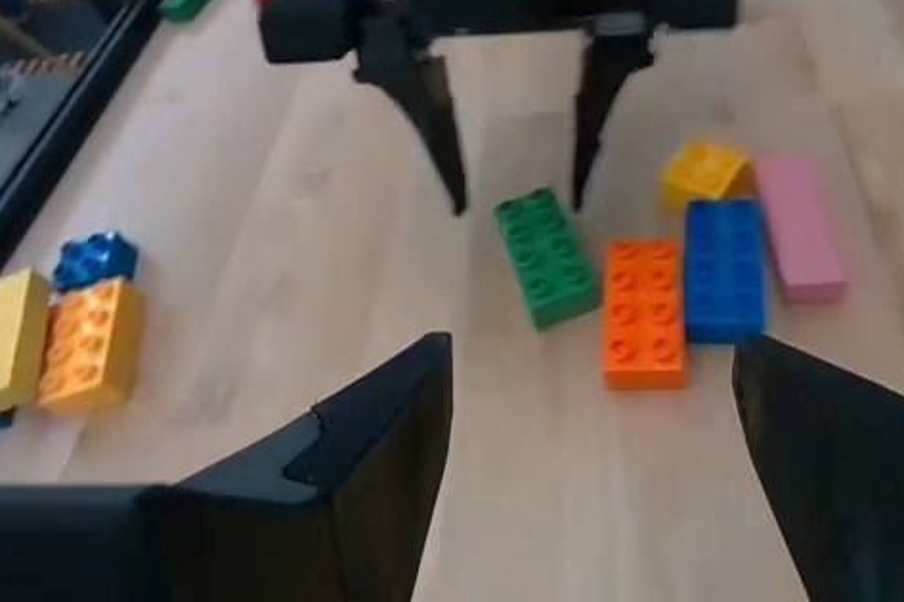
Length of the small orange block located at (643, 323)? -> 6.5 centimeters
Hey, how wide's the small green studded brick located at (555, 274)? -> 3.1 centimeters
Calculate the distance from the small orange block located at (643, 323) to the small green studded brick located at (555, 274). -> 4.6 centimeters
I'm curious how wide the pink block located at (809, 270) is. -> 2.7 centimeters
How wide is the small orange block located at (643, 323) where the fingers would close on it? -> 3.1 centimeters
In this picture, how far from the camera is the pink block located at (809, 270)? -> 25.7 centimeters
